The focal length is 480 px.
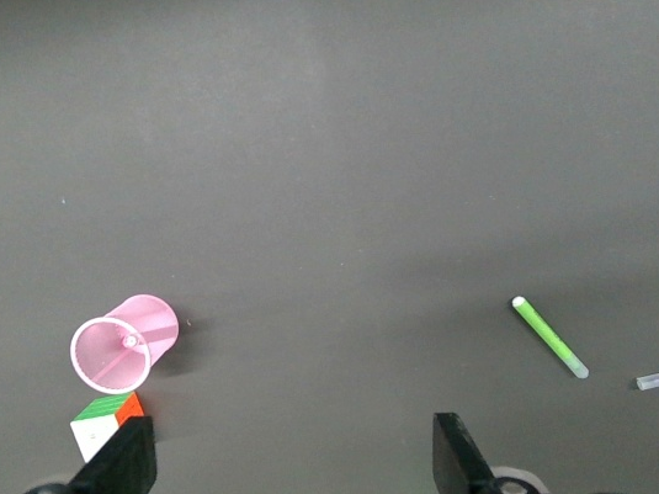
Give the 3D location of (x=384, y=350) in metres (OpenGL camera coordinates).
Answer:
(0.069, -0.129, -0.592)

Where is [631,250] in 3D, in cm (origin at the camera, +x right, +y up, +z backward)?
(34.9, -0.4, -55.1)

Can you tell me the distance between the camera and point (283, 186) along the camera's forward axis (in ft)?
1.835

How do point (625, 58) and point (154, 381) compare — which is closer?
point (625, 58)

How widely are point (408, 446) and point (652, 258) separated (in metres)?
0.373

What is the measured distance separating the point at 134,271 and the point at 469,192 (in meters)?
0.415

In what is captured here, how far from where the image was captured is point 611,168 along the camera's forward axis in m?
0.534

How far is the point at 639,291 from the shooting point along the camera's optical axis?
559 mm

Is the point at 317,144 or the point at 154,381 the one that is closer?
the point at 317,144

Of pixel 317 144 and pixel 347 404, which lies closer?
pixel 317 144

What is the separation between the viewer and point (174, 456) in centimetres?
64.0

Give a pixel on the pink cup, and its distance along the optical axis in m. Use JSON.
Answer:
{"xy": [155, 320], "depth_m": 0.565}

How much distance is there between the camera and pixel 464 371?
0.591 meters

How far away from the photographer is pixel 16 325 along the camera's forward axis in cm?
61.4

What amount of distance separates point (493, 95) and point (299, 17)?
22.6cm

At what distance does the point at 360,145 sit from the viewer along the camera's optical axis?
1.788ft

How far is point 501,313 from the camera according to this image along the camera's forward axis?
1.883 feet

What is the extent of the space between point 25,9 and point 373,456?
68.0 cm
